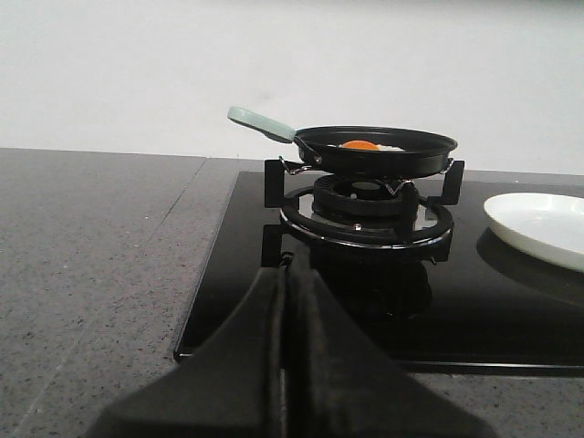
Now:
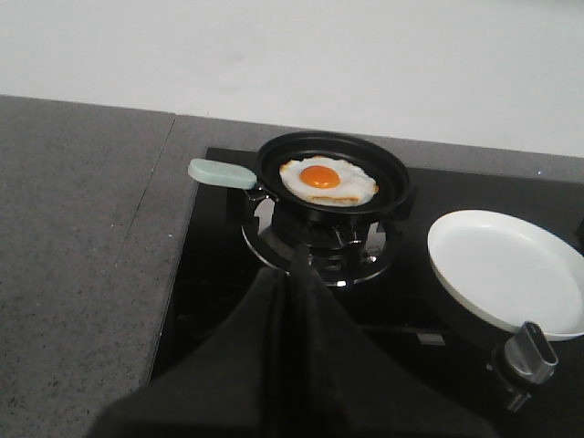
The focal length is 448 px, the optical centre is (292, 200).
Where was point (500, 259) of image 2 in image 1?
[570, 229]
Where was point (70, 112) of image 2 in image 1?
[106, 158]
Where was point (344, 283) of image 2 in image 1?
[400, 246]
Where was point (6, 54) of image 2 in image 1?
[51, 109]
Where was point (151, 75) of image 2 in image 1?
[184, 120]
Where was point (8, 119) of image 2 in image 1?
[47, 162]
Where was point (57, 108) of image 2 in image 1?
[94, 156]
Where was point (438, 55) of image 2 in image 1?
[456, 79]
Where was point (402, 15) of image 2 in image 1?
[416, 44]
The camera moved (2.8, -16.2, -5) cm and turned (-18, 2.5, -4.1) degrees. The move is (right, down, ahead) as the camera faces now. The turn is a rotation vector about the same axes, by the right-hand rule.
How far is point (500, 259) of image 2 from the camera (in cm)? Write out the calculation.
In image 1: (570, 229)
Lens distortion: small
With the camera's turn undone = (570, 229) rotated by (18, -2.5, 4.1) degrees = (552, 107)
Shift in y = 107 - 259 = -152 px
Pixels from centre = 107 - 200 = -93 px
Depth = (focal length · move down - pixels from centre · move ahead) / shift = (448 · (-16.2) - (-93) · (-5)) / (-152) = (-7257.6 - 465) / (-152) = -7722.6 / (-152) = 50.8 cm
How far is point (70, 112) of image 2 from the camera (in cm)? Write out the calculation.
In image 1: (106, 158)
Lens distortion: small
With the camera's turn undone = (106, 158) rotated by (18, -2.5, 4.1) degrees = (74, -12)
Shift in y = -12 - 112 = -124 px
Pixels from centre = -12 - 200 = -212 px
Depth = (focal length · move down - pixels from centre · move ahead) / shift = (448 · (-16.2) - (-212) · (-5)) / (-124) = (-7257.6 - 1060) / (-124) = -8317.6 / (-124) = 67.1 cm
